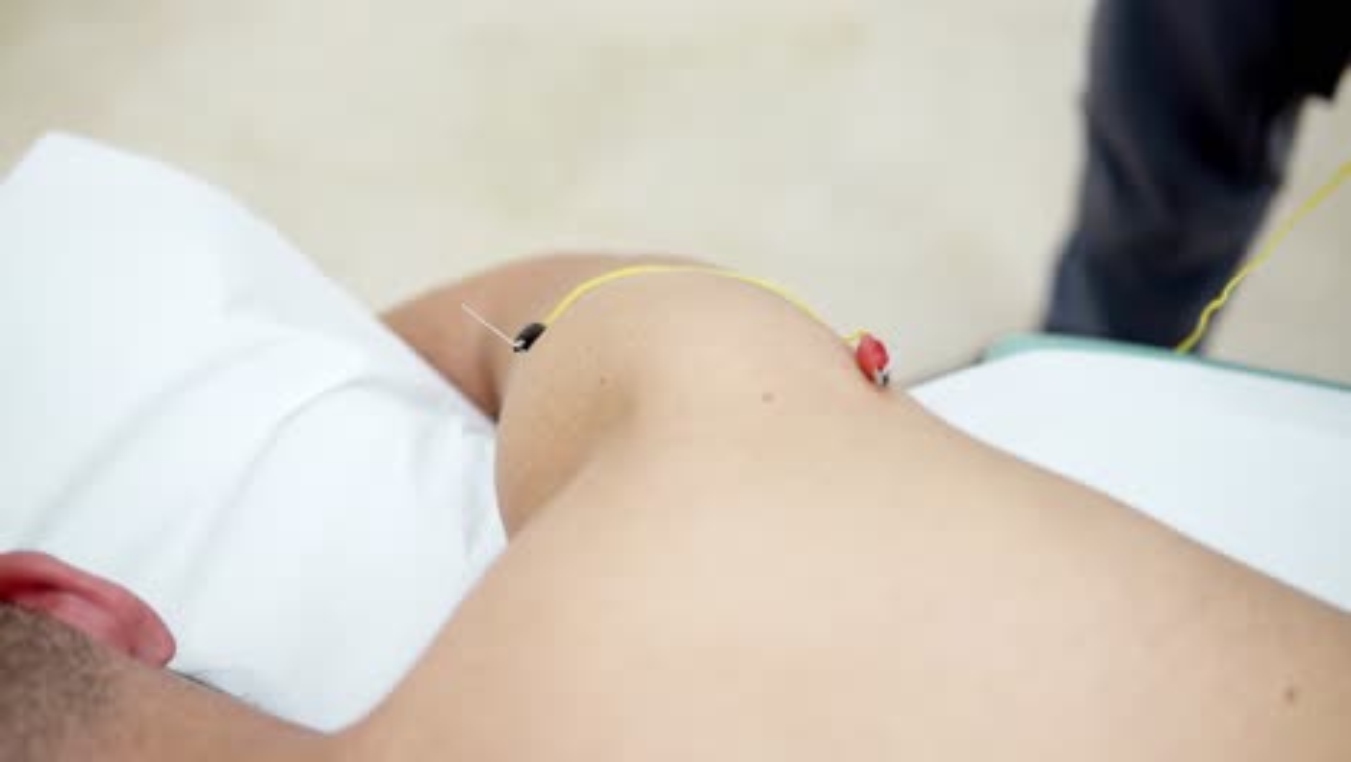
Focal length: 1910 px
Let me know the depth of the yellow electrode cable at 676,269. A rough figure will do.
It's about 0.76 metres away.

